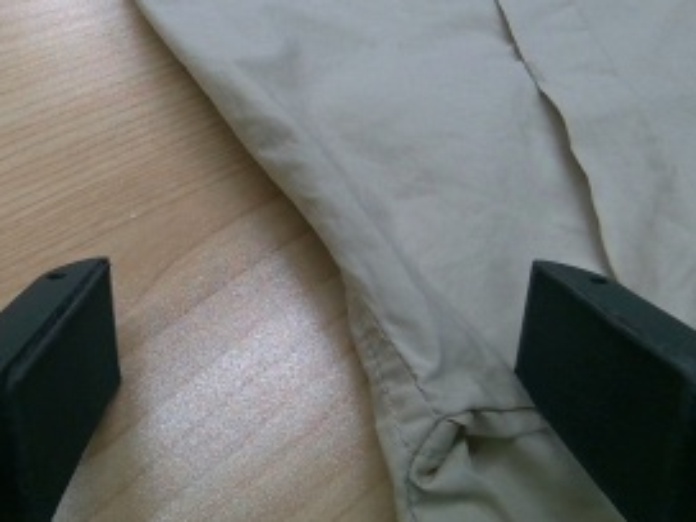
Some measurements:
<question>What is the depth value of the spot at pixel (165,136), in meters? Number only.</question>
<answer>0.128</answer>
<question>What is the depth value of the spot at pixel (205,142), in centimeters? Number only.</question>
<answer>12.9</answer>
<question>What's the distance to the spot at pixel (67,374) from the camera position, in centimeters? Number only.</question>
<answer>6.9</answer>
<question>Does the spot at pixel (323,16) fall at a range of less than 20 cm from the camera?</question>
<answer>yes</answer>
